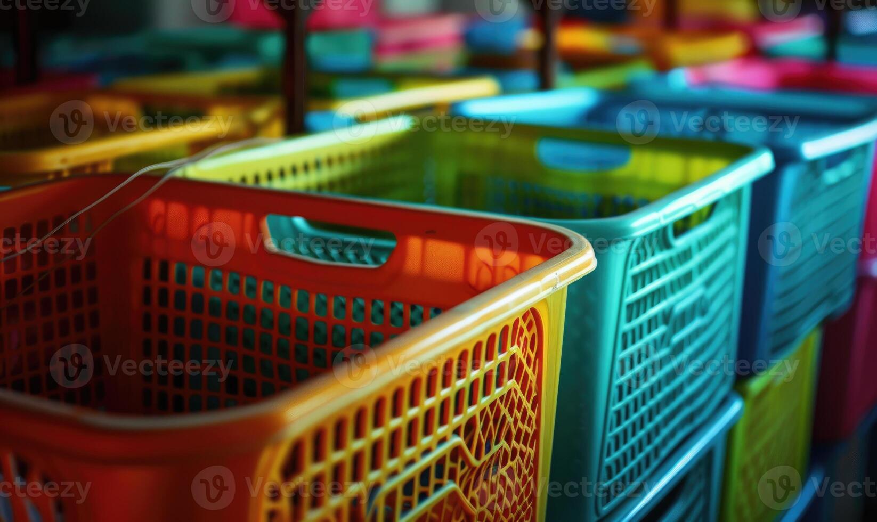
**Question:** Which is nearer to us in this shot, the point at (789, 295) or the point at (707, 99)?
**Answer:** The point at (789, 295).

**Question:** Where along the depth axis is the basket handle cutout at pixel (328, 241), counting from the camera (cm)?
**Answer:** About 97.9 cm.

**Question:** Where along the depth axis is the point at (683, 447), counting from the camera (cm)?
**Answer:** About 96.9 cm.

